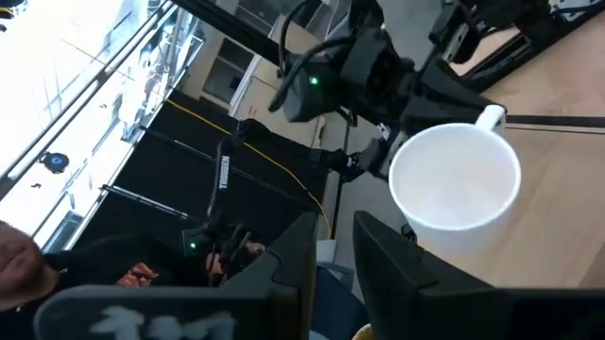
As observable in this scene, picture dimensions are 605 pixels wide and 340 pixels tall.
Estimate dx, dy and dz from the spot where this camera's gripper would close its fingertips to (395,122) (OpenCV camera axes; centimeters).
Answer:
(8.4, -7.0, 20.5)

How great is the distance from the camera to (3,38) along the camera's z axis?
2.39 meters

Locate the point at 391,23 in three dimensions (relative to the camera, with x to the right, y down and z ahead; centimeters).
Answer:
(101.6, -173.3, 351.3)

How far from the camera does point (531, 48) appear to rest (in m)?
0.60

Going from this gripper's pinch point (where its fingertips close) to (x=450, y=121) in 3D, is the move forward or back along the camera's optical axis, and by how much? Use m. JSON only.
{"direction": "forward", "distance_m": 0.164}

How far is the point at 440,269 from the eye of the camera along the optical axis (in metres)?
0.06

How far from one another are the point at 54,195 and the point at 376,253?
12.188ft

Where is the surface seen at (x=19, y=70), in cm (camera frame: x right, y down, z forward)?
(-241.4, -86.9, 256.7)

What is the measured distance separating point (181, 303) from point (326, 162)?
0.95 metres

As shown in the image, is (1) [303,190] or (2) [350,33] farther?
(1) [303,190]

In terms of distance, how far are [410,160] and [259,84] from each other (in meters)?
3.52

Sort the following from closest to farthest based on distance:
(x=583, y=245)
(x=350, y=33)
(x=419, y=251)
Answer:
(x=419, y=251) < (x=583, y=245) < (x=350, y=33)

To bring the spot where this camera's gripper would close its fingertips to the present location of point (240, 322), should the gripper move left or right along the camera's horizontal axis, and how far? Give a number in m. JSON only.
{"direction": "left", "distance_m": 0.018}

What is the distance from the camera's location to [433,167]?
0.23 meters

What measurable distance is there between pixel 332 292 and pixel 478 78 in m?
1.00

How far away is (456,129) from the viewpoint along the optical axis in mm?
227

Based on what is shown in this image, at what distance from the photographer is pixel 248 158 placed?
272.3 centimetres

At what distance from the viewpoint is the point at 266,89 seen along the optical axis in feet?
11.68

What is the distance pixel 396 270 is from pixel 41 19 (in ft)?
12.31

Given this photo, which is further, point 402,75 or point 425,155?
point 402,75

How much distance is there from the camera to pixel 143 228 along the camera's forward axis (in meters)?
2.13

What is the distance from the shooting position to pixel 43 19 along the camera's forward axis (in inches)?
106.17

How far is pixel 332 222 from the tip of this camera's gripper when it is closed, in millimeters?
2707

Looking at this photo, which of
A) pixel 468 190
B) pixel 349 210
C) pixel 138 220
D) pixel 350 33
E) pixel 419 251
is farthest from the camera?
pixel 349 210

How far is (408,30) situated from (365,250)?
3.42 meters

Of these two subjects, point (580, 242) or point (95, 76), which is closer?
point (580, 242)

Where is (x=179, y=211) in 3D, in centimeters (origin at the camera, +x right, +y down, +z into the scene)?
(-92.1, 28.3, 224.6)
